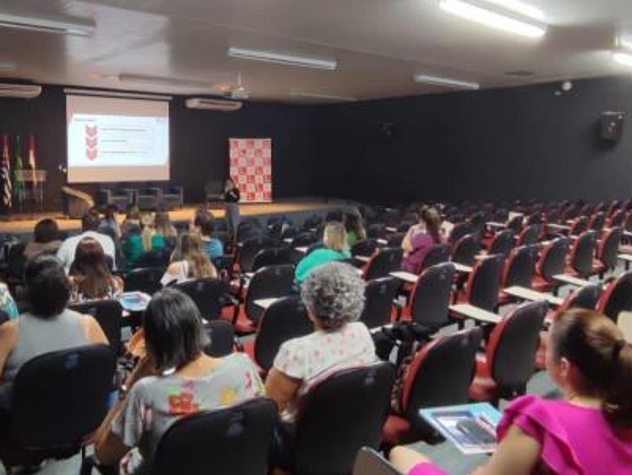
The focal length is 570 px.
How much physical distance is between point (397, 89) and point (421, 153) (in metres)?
2.34

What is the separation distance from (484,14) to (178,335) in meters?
5.63

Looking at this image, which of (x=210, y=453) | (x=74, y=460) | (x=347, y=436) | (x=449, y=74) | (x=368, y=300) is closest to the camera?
(x=210, y=453)

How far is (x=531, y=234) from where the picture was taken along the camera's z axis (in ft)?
25.3

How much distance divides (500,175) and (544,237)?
6.30 metres

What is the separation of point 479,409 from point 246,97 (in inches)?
553

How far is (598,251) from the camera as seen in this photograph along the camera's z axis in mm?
7074

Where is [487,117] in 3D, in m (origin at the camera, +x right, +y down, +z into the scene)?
(4.25, -3.06, 14.60)

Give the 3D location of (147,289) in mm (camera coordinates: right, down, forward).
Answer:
(-1418, 423, 4671)

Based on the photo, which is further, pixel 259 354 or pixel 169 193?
pixel 169 193

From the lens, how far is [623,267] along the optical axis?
28.1 feet

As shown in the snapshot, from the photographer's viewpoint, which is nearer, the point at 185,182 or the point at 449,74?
the point at 449,74

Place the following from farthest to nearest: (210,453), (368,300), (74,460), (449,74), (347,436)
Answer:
(449,74) > (368,300) > (74,460) > (347,436) > (210,453)

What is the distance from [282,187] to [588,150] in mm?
9003

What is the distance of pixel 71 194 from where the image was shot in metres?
12.4

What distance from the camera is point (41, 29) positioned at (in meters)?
6.51

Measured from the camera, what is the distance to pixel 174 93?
14.7 m

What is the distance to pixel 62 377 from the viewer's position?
2295 millimetres

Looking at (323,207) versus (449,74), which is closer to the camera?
(449,74)

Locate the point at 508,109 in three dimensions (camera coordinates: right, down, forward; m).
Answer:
(4.62, -3.16, 14.19)

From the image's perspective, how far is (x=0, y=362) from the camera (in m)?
2.47

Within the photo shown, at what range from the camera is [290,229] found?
835 centimetres

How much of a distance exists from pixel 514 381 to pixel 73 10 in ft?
18.8
